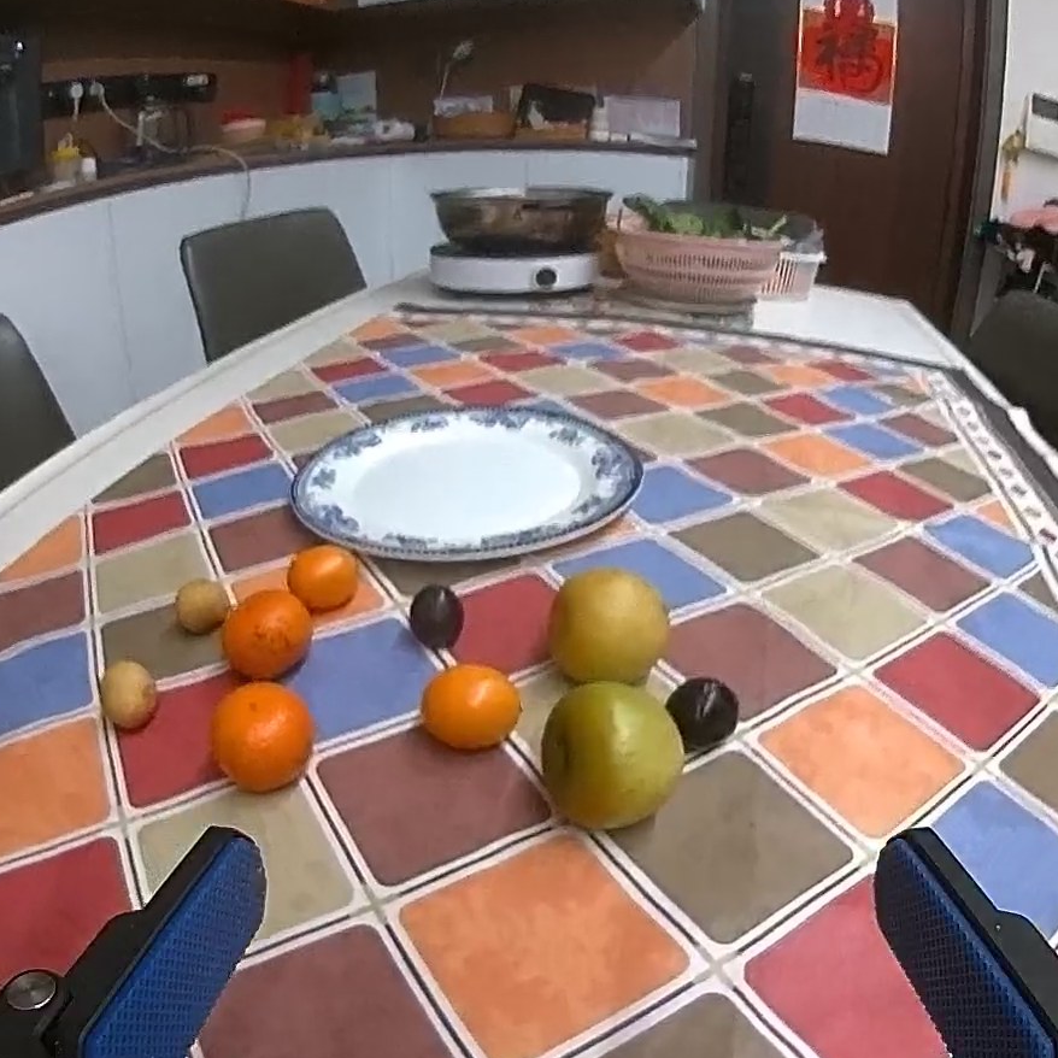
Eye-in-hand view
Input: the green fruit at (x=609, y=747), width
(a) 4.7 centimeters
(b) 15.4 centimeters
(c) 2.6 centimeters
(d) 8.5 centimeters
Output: a
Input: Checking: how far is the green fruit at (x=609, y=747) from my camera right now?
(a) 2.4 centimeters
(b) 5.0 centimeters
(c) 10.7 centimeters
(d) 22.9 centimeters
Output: d
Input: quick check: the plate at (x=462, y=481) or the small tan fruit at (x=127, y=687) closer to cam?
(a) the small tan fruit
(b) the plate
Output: a
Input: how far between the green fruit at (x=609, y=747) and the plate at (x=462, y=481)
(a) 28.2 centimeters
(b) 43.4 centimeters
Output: a
